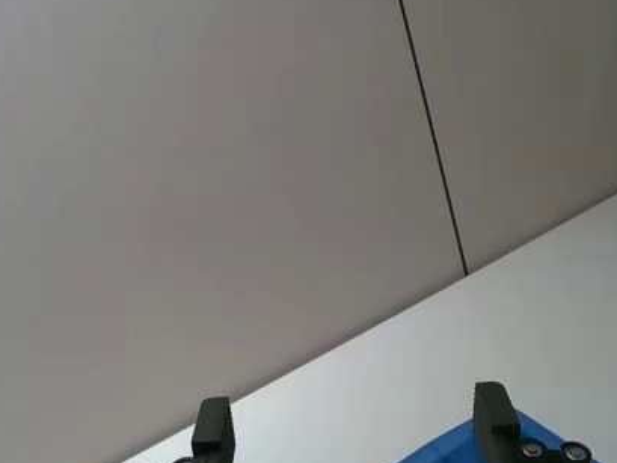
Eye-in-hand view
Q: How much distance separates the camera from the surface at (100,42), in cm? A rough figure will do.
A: Approximately 45 cm
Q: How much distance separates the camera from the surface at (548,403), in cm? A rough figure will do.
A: Approximately 44 cm
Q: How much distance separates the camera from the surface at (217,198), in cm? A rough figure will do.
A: Approximately 51 cm
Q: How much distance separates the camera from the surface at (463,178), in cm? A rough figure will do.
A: Approximately 62 cm
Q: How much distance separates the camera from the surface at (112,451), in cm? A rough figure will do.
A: Approximately 50 cm
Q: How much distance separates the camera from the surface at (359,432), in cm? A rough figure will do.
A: Approximately 47 cm
